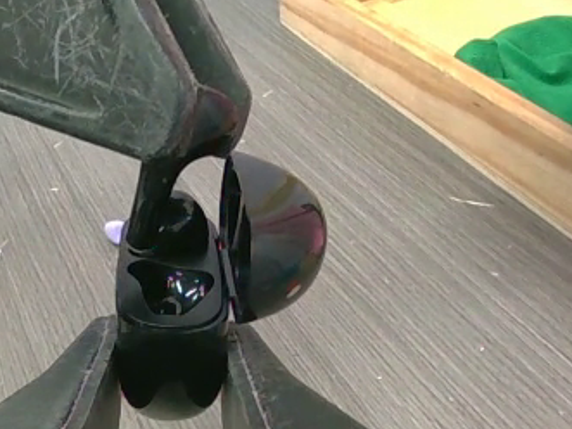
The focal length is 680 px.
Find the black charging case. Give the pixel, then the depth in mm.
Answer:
(177,294), 118 mm

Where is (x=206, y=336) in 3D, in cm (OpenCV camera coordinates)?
(-1.3, 2.1, 11.3)

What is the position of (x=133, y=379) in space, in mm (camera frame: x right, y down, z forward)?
(-27, 29, 116)

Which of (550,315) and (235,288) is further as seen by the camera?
(550,315)

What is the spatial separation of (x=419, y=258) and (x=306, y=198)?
10.97 inches

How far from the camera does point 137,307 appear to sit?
0.114 meters

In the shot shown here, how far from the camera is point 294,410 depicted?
9.2 cm

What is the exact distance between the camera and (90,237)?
409 millimetres

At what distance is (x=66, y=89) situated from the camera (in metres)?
0.103

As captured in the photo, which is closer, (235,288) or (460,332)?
(235,288)

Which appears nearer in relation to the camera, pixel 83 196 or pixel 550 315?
pixel 550 315

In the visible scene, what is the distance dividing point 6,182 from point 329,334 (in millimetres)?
257

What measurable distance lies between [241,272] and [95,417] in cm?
3.4

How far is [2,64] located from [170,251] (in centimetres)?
4.5

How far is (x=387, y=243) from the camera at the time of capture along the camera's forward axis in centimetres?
40.2

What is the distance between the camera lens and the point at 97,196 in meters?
0.442

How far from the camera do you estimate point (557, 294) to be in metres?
0.369

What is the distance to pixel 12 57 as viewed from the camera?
0.105 m
